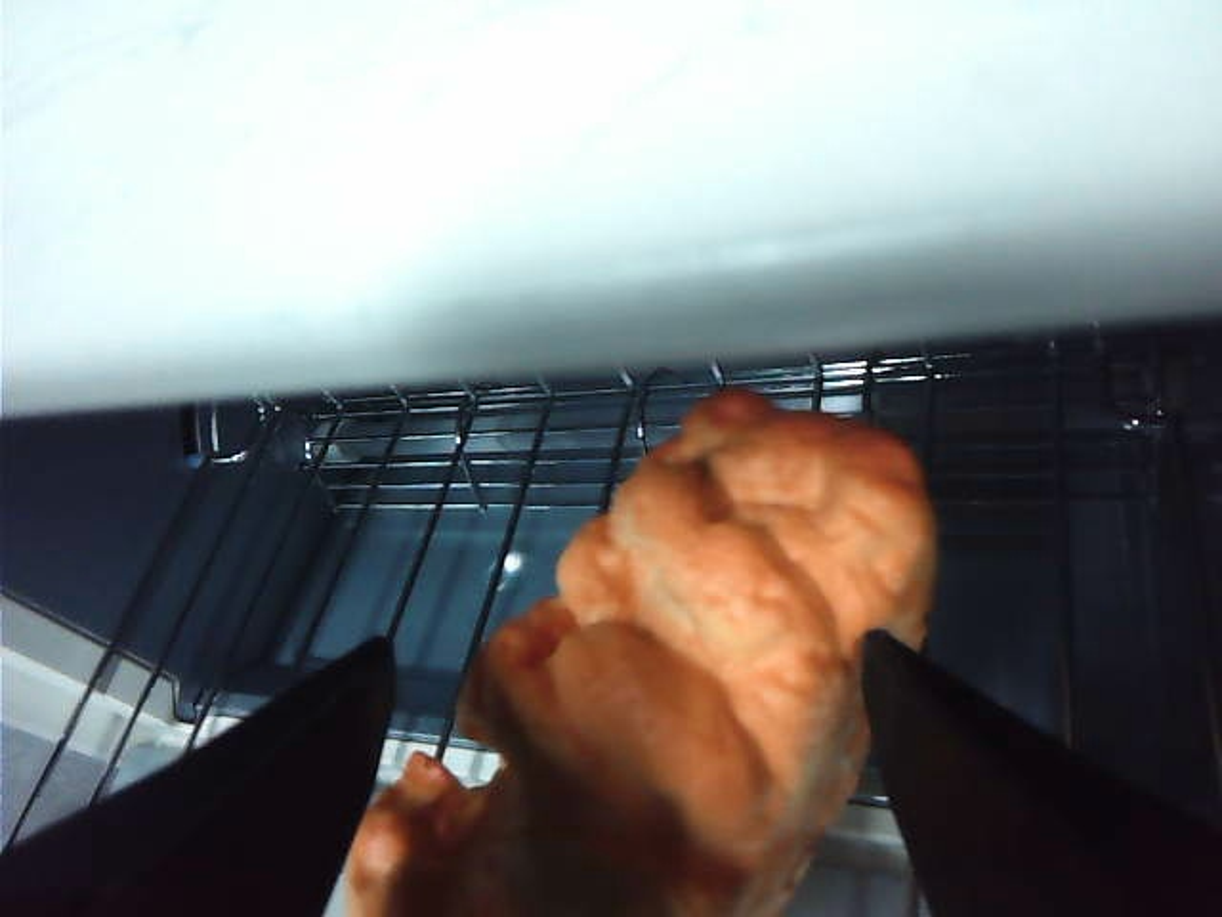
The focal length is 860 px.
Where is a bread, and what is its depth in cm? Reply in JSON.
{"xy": [745, 612], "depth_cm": 11.0}
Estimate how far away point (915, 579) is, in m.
0.117
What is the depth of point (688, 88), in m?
0.068
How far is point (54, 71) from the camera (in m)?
0.092
